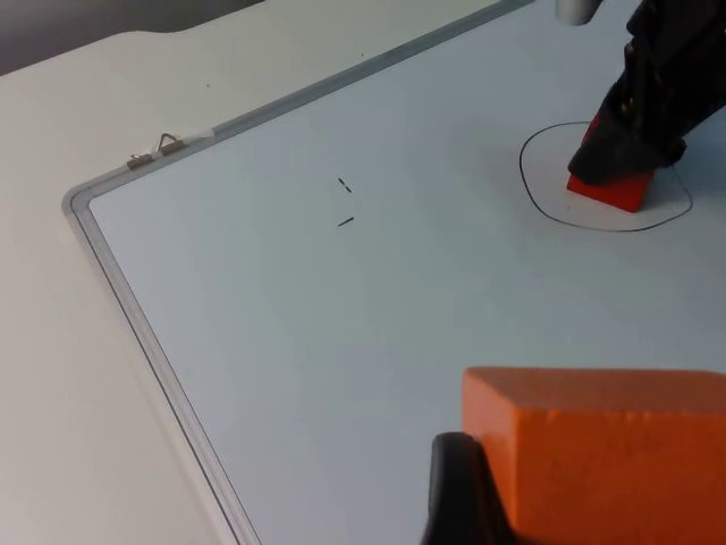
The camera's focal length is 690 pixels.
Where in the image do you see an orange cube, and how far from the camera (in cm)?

(x=602, y=454), 9.1 centimetres

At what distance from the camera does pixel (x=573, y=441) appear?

It's 9.2 centimetres away.

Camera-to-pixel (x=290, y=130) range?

Approximately 54.5 centimetres.

